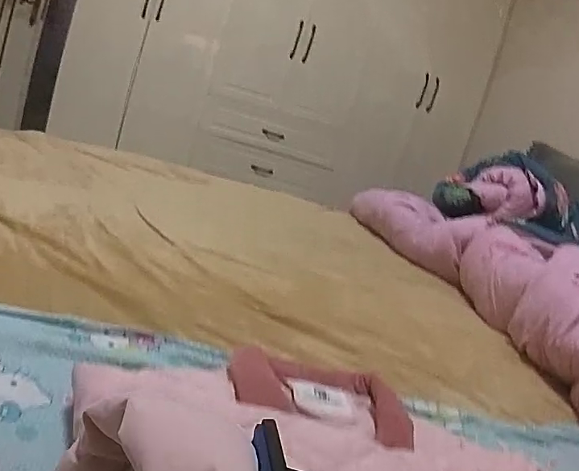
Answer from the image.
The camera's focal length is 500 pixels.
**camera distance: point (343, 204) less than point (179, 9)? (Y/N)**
N.

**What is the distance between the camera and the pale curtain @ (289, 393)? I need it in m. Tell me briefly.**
I don't see the pale curtain anywhere in the frame.

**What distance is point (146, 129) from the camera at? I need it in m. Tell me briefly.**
2.51m, roughly.

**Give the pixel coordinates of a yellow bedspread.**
(135, 225)

